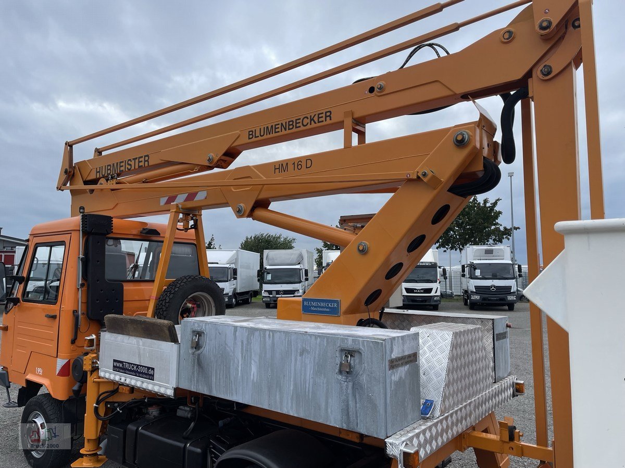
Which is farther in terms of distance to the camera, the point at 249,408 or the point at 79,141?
the point at 79,141

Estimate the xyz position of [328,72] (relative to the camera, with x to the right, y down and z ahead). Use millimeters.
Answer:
(141, -1390, 3900)

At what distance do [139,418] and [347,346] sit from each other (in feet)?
8.95

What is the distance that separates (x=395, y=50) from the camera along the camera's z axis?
3557mm

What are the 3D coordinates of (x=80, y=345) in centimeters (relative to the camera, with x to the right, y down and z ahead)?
(-218, 104, 426)

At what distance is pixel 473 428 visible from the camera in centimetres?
300

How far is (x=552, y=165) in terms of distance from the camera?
2742 mm

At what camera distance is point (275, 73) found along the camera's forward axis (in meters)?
4.12

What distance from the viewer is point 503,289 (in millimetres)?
20750

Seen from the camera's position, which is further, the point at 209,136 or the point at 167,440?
the point at 209,136

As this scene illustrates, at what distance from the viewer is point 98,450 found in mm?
4039

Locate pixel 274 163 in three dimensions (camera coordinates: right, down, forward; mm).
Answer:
(-340, -631, 4027)

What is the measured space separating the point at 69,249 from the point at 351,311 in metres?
2.87

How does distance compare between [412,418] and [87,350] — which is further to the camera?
[87,350]

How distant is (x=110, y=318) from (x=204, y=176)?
5.05 feet

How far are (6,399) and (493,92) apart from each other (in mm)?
7728

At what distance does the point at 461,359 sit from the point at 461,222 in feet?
91.4

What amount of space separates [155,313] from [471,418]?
2.75 m

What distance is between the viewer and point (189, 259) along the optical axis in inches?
212

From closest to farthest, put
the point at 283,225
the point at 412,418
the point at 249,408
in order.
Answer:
the point at 412,418, the point at 249,408, the point at 283,225

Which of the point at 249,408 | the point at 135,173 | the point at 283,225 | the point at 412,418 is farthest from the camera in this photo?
the point at 135,173

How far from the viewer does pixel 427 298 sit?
20531mm

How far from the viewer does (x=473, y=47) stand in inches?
123
